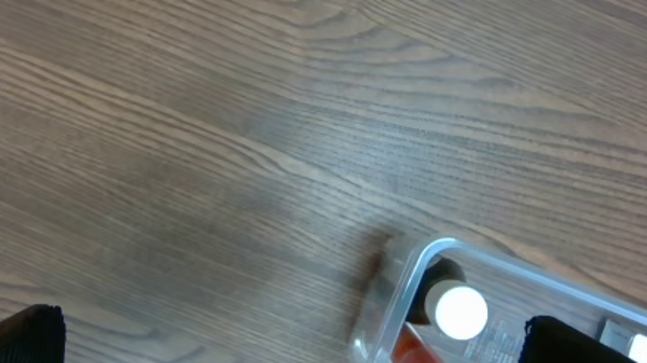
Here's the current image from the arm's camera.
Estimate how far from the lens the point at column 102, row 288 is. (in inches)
14.0 inches.
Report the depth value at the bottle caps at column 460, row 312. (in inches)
10.7 inches.
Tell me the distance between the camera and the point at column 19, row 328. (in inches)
3.1 inches.
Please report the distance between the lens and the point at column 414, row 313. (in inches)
12.6 inches.
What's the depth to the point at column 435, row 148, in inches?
15.2 inches.
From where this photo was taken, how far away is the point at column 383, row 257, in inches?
15.1 inches.
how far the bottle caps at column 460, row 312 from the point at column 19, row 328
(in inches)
9.2 inches.
